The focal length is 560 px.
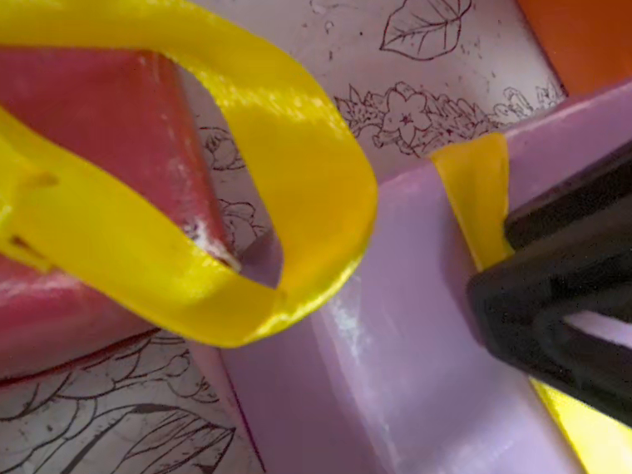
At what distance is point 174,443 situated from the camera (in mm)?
152

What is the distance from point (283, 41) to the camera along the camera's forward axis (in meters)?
0.19

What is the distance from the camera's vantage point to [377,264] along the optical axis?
0.10 m

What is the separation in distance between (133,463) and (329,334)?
0.270 ft

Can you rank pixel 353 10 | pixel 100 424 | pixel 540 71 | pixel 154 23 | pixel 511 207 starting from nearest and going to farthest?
pixel 154 23 → pixel 511 207 → pixel 100 424 → pixel 353 10 → pixel 540 71

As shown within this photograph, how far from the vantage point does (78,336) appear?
91 mm

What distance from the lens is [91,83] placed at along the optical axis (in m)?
0.09

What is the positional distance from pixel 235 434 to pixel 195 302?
88 mm

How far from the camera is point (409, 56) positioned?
0.677 ft

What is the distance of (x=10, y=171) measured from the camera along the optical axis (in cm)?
6.8

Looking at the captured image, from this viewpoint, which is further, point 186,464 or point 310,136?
point 186,464

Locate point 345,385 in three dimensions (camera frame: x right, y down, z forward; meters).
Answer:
(0.005, 0.023, 0.093)

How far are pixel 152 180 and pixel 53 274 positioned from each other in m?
0.02

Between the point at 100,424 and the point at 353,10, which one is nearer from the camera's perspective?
the point at 100,424

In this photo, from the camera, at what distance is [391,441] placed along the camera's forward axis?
0.299 feet

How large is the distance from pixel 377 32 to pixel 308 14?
2.6 centimetres

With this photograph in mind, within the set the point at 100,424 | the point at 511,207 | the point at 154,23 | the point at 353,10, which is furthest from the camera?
the point at 353,10

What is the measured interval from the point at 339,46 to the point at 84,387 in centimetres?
12.8

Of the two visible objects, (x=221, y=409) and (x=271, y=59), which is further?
(x=221, y=409)

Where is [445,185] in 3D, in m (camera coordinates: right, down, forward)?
(0.025, -0.009, 0.105)

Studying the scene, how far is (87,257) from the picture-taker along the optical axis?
0.244ft

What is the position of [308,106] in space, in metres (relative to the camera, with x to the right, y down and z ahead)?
(-0.001, -0.021, 0.096)

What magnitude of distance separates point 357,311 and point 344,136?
0.093 feet
